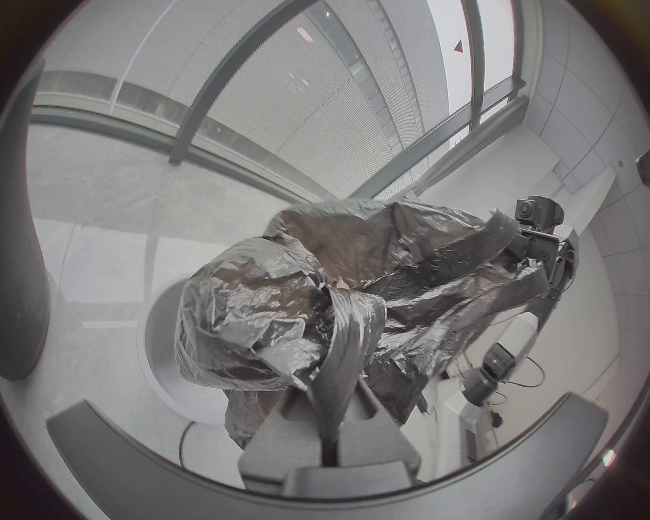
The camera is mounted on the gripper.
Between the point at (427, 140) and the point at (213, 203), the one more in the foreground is the point at (213, 203).
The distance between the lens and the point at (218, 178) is 704 mm.
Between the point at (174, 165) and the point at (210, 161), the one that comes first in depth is the point at (174, 165).
